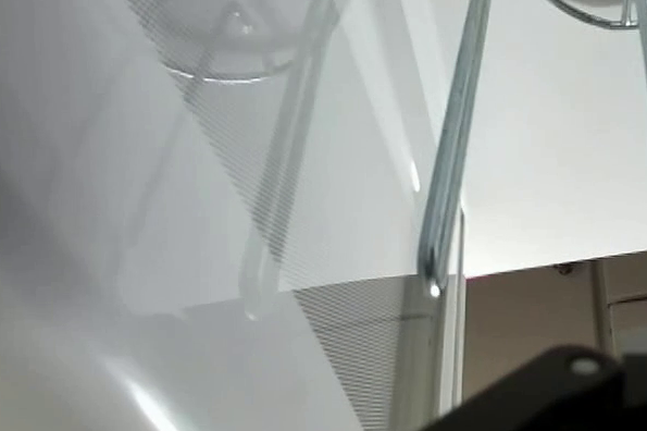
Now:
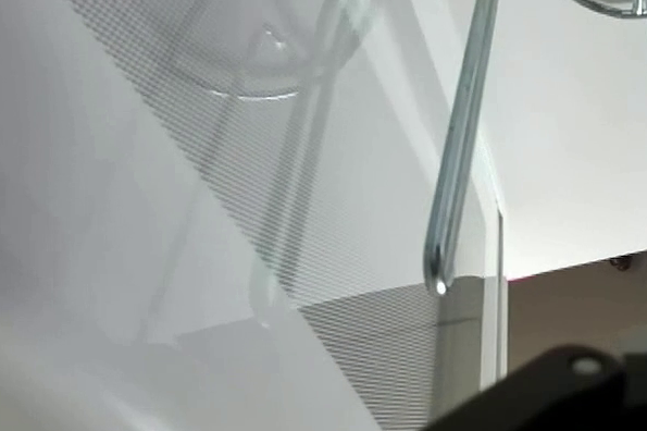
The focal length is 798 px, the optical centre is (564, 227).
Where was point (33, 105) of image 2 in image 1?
[82, 78]
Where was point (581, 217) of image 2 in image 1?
[542, 221]
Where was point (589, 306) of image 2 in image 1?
[532, 310]
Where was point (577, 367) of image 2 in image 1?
on the gripper
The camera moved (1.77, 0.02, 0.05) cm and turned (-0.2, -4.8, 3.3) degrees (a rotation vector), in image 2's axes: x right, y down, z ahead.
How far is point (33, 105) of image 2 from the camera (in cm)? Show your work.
Same point in image 1: (82, 78)
Lens distortion: small
Without the rotation = (82, 78) rotated by (0.2, 4.8, -3.3) degrees = (161, 107)
Shift in x = 161 - 33 = 128 px
Pixels from centre = 161 - 564 = -403 px
Depth = (focal length * move right - pixels from centre * move ahead) / shift = (798 * 1.77 - (-403) * 0.05) / 128 = (1412.46 - (-20.15)) / 128 = 1432.61 / 128 = 11.2 cm
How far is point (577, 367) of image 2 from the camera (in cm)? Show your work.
Same point in image 1: it moves with the camera, so can't triangulate
Depth: about 11.9 cm
